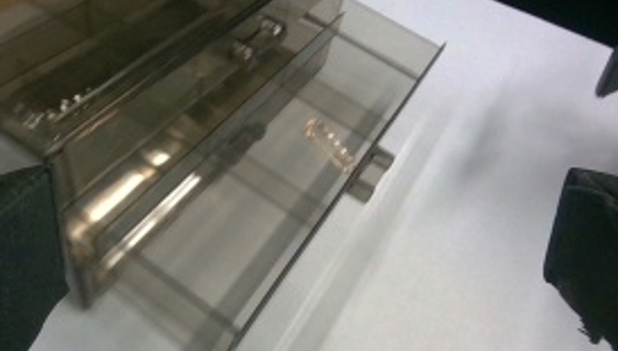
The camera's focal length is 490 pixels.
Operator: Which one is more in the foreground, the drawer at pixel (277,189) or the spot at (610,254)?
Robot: the spot at (610,254)
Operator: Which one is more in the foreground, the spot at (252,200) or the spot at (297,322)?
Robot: the spot at (297,322)
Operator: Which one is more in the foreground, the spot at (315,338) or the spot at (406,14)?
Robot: the spot at (315,338)
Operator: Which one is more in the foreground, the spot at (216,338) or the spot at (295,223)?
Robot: the spot at (216,338)
